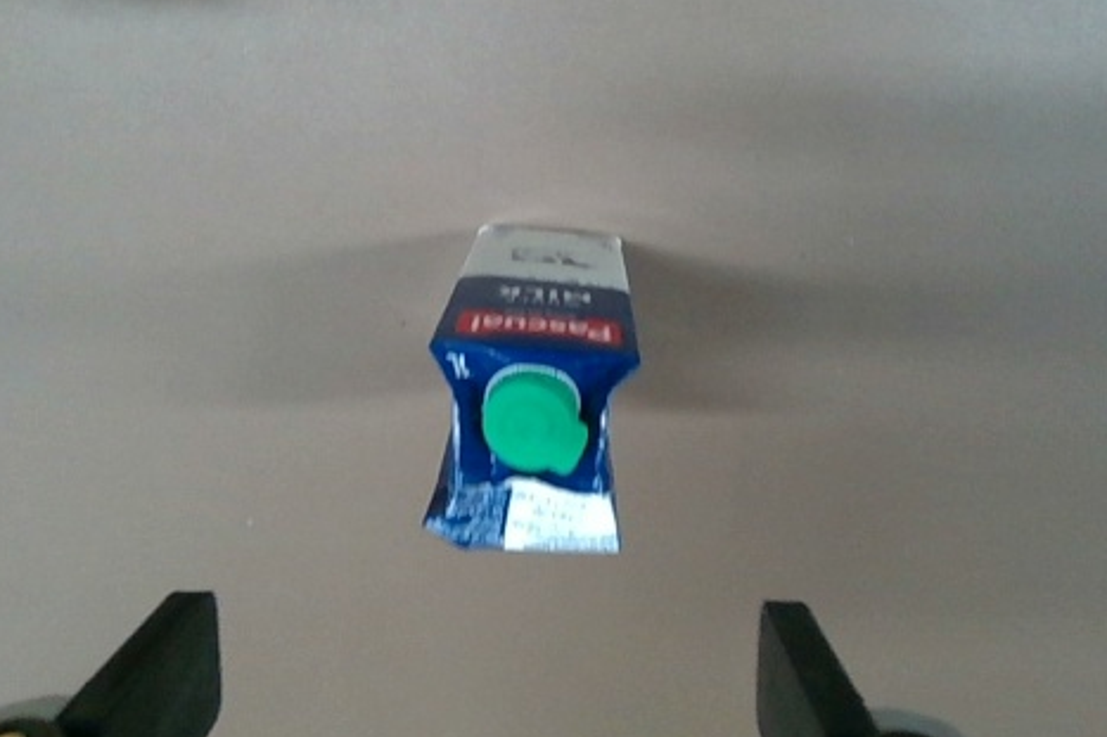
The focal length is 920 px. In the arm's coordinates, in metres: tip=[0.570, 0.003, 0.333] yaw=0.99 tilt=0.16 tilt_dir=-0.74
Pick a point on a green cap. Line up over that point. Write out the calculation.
Green cap: pixel (532, 425)
Going straight down, the gripper lands at: (526, 391)
Error right in the image ≈ 0.002 m
Error up in the image ≈ -0.012 m
Image right, in the arm's axes = (cos(yaw), sin(yaw)) = (cos(0.99), sin(0.99)) = (0.549, 0.836)
Image up, in the arm's axes = (-sin(yaw), cos(yaw)) = (-0.836, 0.549)
Move = error right × image right + error up × image up = 0.002 × (0.549, 0.836) + (-0.012) × (-0.836, 0.549) = (0.011, -0.005) m
Target = tip + move = (0.570, 0.003) + (0.011, -0.005) = (0.581, -0.002) m
Length of the move = √(0.011² + (-0.005)²) = 0.012 m
Already lined up (within 0.02 m)? 0.012 < 0.02, so yes
